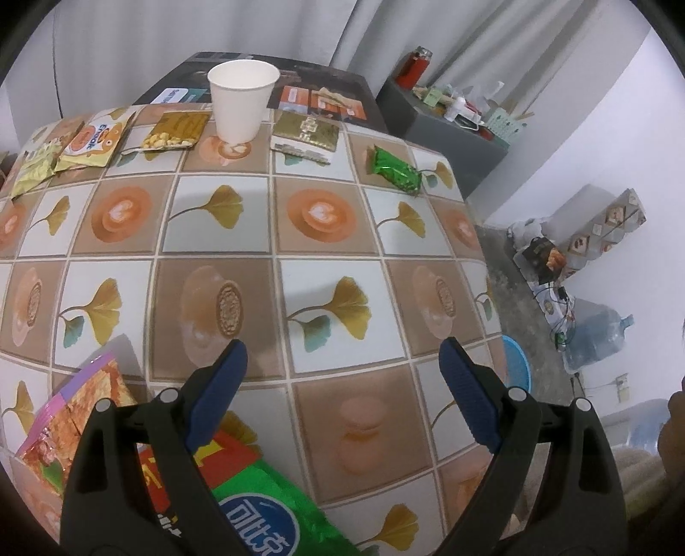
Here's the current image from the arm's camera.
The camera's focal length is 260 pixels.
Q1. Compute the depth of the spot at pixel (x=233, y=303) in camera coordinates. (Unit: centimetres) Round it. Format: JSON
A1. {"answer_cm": 18}

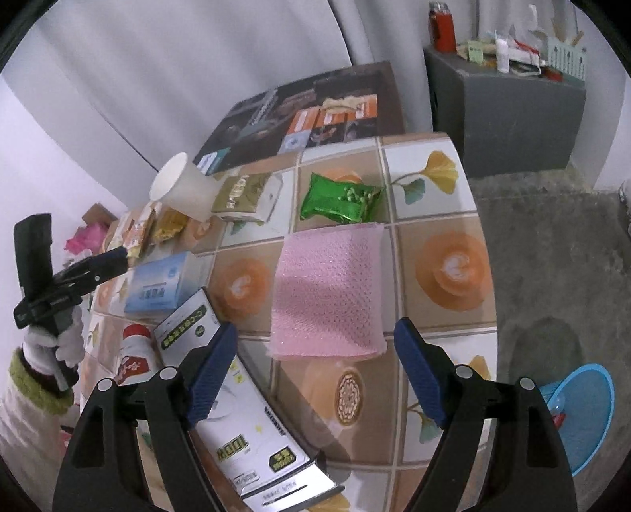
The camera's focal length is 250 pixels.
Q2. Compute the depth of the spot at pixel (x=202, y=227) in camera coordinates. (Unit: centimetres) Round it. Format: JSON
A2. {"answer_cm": 31}

